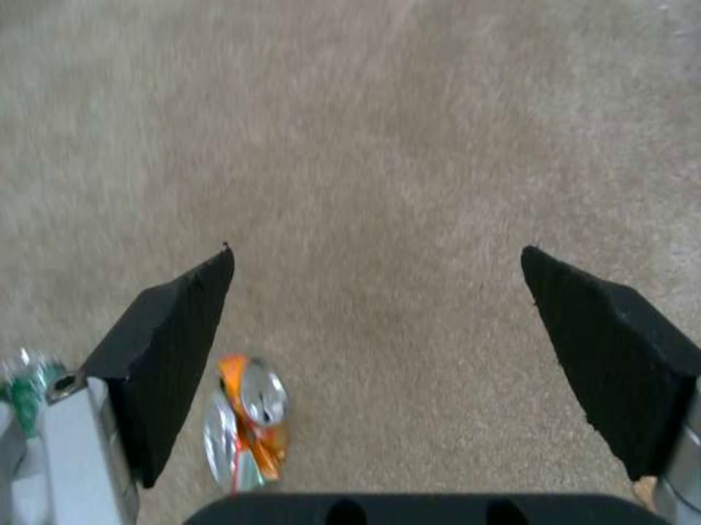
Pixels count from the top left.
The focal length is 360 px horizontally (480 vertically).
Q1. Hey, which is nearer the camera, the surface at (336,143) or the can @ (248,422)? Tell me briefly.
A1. Looks like the can @ (248,422).

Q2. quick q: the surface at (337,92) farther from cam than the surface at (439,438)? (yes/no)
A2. Yes

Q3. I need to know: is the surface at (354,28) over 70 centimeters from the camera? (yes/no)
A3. No

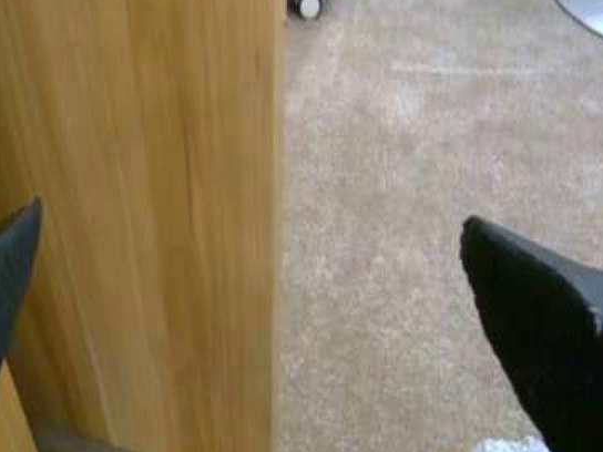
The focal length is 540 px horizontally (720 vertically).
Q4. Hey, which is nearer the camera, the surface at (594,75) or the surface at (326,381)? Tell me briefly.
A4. Looks like the surface at (326,381).

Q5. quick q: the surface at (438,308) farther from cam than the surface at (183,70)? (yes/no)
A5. Yes

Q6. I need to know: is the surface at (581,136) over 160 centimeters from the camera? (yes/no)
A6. No

